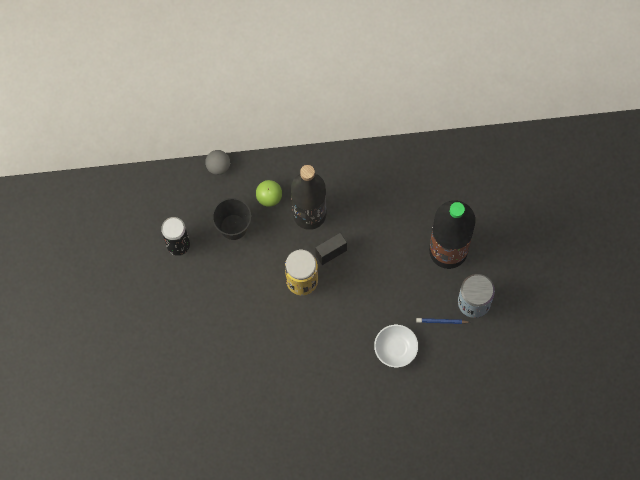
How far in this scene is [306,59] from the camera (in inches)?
200.31

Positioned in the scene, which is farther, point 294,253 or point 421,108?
point 421,108

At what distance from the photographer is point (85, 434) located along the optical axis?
12.936ft

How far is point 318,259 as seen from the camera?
404.7 centimetres

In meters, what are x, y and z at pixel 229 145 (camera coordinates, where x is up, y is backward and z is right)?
(0.265, -5.017, -0.254)

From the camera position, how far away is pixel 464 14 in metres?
5.122

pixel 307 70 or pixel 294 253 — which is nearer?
pixel 294 253

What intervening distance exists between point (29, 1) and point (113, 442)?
1.699m

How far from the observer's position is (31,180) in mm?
4111

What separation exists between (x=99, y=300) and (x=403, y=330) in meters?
0.686

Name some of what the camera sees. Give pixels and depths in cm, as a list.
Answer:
- jar (301, 272): 389.5 cm
- bottle (308, 199): 387.8 cm

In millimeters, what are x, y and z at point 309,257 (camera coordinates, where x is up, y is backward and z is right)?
(-38, -3905, -23)

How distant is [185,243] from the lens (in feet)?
13.114

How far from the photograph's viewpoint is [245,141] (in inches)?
197.65

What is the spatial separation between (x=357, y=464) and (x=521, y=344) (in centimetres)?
45.4

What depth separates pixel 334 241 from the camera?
3992 mm

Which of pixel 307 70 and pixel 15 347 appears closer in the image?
pixel 15 347

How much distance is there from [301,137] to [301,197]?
1161 millimetres
